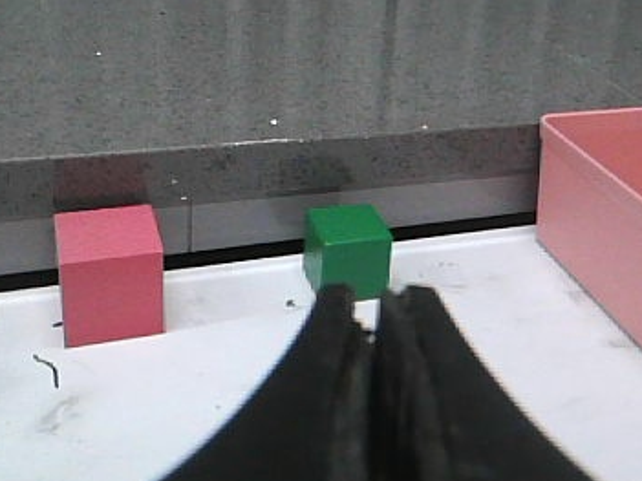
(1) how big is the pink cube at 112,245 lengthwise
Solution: Roughly 3.2 inches
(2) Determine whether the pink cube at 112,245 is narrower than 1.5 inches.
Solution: No
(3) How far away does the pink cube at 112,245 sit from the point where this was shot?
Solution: Roughly 21.2 inches
